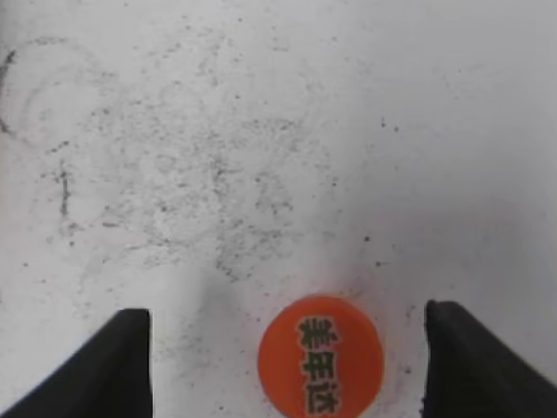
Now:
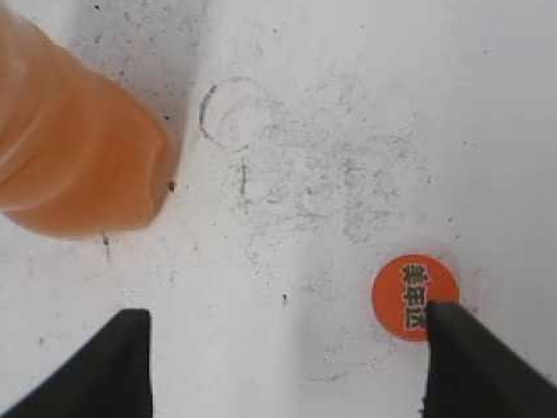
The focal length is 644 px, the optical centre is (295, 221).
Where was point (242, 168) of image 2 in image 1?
[62, 175]
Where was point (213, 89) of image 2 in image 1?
[11, 56]
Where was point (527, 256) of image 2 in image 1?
[477, 288]
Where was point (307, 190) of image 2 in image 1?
[160, 205]
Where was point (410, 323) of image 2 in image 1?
[314, 406]
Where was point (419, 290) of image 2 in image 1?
[325, 357]
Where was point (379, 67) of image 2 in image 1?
[255, 17]
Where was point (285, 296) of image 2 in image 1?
hidden
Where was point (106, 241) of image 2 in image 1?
out of view
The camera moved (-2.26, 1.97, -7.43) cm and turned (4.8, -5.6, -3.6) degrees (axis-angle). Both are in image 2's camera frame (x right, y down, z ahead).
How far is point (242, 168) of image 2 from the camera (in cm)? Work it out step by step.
Match in image 1: (62, 175)
Lens distortion: small
Corrected for the turn = (62, 175) rotated by (-4.8, 5.6, 3.6) degrees = (133, 217)
Disparity in x = 133 - 242 = -109 px
Pixels from centre = 133 - 295 = -162 px
Depth = (focal length · move right - pixels from centre · move ahead) / disparity = (644 · (-2.26) - (-162) · (-7.43)) / (-109) = (-1455.44 - 1203.66) / (-109) = -2659.1 / (-109) = 24.4 cm
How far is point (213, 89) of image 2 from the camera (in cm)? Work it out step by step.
Match in image 1: (11, 56)
Lens distortion: small
Corrected for the turn = (11, 56) rotated by (-4.8, 5.6, 3.6) degrees = (96, 103)
Disparity in x = 96 - 213 = -117 px
Pixels from centre = 96 - 295 = -199 px
Depth = (focal length · move right - pixels from centre · move ahead) / disparity = (644 · (-2.26) - (-199) · (-7.43)) / (-117) = (-1455.44 - 1478.57) / (-117) = -2934.01 / (-117) = 25.1 cm
